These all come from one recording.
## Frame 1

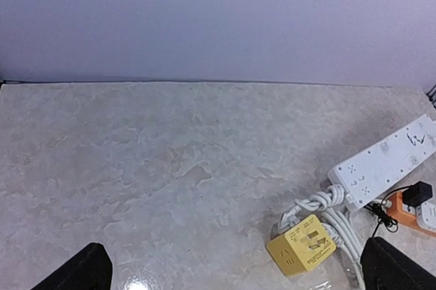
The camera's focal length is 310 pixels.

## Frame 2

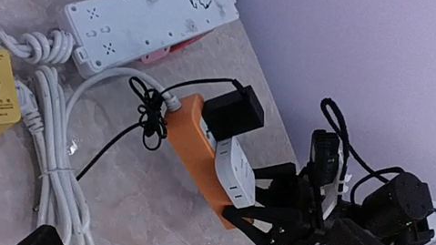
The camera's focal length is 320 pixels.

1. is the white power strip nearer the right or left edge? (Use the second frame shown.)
left
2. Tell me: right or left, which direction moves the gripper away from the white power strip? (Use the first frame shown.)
left
